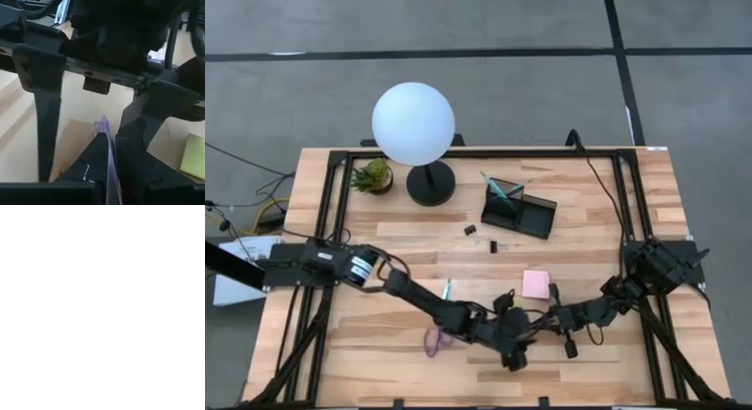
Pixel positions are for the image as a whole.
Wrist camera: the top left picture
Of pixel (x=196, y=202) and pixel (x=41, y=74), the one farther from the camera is pixel (x=41, y=74).
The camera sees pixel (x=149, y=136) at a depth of 138 mm.
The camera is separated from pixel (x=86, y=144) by 158 mm.
